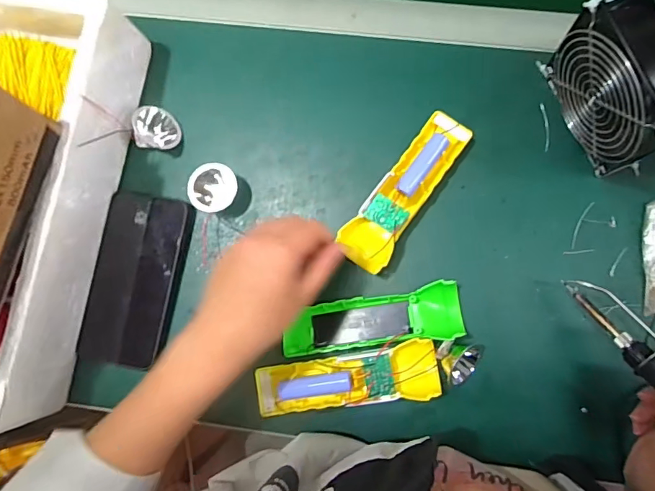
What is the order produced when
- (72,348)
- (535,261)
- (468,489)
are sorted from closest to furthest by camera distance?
1. (468,489)
2. (535,261)
3. (72,348)

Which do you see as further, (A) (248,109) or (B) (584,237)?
(A) (248,109)

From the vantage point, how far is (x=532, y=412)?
15.24 inches

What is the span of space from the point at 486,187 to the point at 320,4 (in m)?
0.260

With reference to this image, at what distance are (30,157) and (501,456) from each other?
1.506ft

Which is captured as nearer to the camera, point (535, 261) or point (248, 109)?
point (535, 261)

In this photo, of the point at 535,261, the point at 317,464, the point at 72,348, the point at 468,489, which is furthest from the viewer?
the point at 72,348

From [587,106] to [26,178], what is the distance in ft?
1.521

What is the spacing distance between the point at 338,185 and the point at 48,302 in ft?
0.898

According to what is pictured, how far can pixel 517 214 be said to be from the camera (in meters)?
0.409

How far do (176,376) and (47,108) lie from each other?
29.9cm

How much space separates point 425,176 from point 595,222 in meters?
0.167

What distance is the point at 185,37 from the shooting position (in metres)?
0.478

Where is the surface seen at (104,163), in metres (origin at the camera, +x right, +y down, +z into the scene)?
(-0.207, -0.079, 0.450)

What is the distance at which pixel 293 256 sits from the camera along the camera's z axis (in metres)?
0.332

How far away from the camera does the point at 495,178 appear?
1.355 feet

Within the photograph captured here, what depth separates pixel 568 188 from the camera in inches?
15.82

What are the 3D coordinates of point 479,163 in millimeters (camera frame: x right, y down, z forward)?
(149, -80, 417)

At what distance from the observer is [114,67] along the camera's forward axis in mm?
441

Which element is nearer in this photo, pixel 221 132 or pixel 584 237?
pixel 584 237

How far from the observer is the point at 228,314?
0.328 meters

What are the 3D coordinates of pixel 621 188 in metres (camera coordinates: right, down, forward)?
(0.279, -0.054, 0.391)

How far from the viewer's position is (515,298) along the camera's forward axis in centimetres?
40.3
